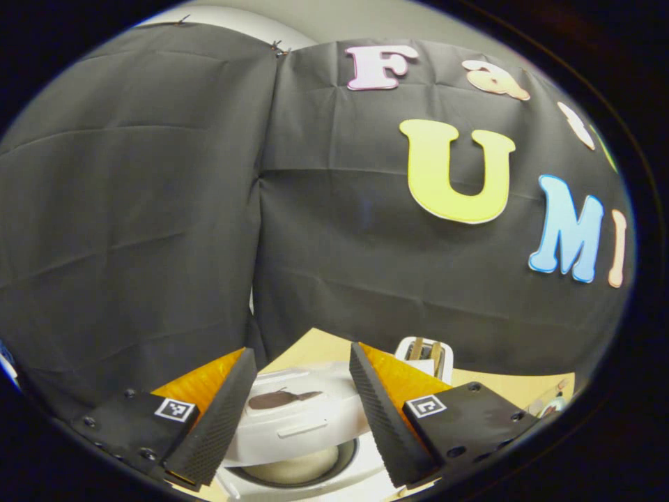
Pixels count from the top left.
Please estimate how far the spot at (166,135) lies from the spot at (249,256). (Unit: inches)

18.3

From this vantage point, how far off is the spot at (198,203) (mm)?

473

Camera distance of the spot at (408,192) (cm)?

53.8

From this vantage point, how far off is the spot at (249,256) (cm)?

63.7

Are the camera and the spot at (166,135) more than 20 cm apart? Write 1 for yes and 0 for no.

1

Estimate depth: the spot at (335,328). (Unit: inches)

27.5

